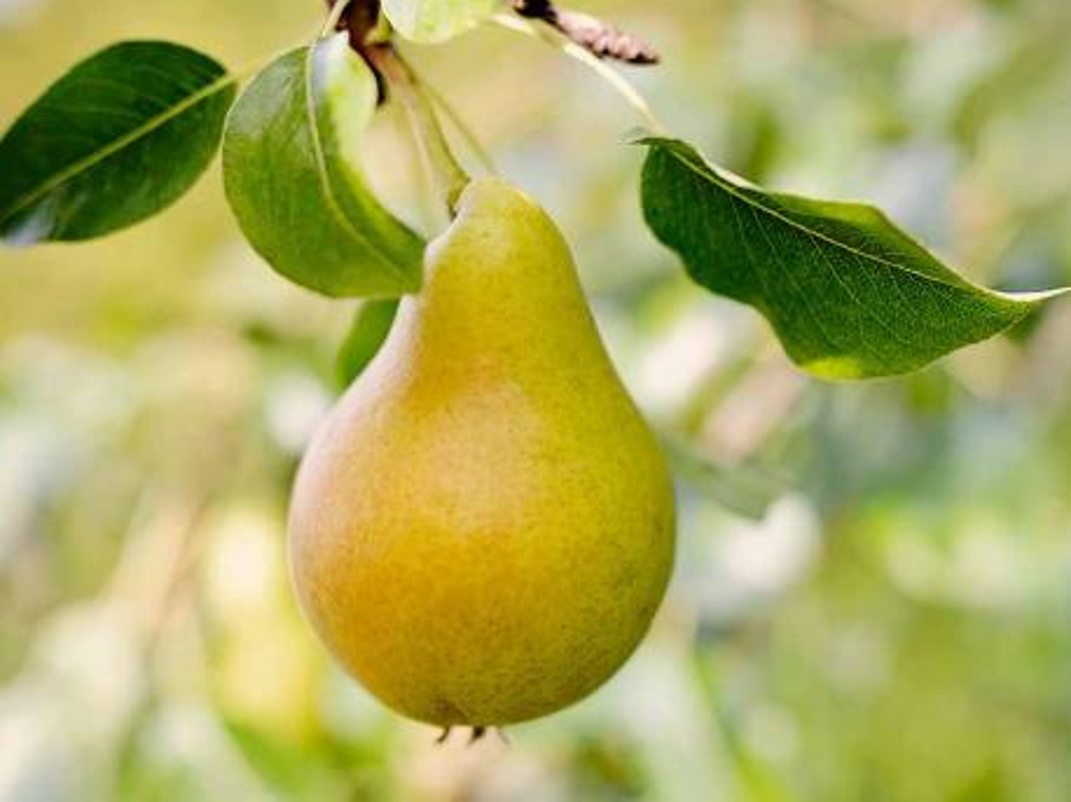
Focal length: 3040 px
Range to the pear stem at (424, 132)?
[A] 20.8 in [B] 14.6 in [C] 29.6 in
[A] 20.8 in
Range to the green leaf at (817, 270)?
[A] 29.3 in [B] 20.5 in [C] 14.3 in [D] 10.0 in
[B] 20.5 in
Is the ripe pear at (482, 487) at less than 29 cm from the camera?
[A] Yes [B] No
[B] No
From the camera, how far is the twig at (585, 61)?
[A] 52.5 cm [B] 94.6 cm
[A] 52.5 cm
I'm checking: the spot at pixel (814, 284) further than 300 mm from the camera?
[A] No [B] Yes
[B] Yes
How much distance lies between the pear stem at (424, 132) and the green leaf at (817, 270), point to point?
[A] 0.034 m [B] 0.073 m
[B] 0.073 m
